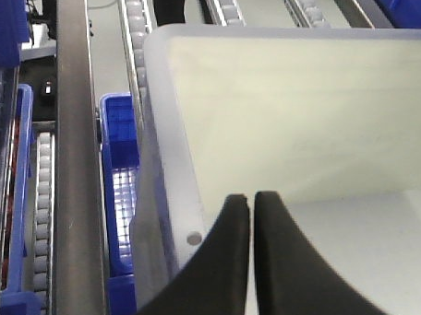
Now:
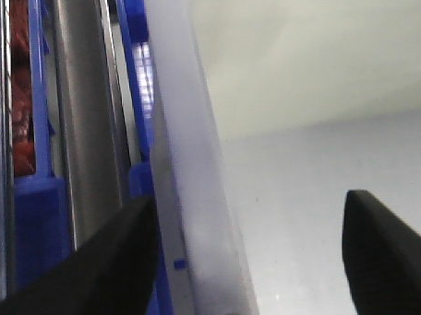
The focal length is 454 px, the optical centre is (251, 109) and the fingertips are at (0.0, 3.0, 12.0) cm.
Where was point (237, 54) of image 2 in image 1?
[206, 123]
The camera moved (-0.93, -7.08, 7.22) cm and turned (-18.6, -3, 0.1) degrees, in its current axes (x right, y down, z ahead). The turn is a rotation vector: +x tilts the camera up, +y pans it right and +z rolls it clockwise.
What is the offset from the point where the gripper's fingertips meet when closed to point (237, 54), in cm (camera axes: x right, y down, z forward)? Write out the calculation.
Same point in image 1: (206, 123)
Lens distortion: small
Without the rotation = (206, 123) rotated by (18.6, 3, -0.1) degrees = (229, -28)
Disparity in y = -28 - 54 = -82 px
Pixels from centre = -28 - 109 = -137 px
Depth = (focal length × move down - pixels from centre × move ahead) / disparity = (454 × (-7.08) - (-137) × 7.22) / (-82) = (-3214.32 - (-989.14)) / (-82) = -2225.18 / (-82) = 27.1 cm
Right of the camera = (x - centre x) × depth / focal length = (237 - 251) × 27.1 / 454 = -0.8 cm
Down from the camera = (y - centre y) × depth / focal length = (54 - 109) × 27.1 / 454 = -3.3 cm
From the fingertips = (right, down, depth) - fingertips = (-0.8, -3.3, 27.1) - (0.0, 3.0, 12.0) = (-0.8, -6.3, 15.1) cm
Is that point where the fingertips would close? no
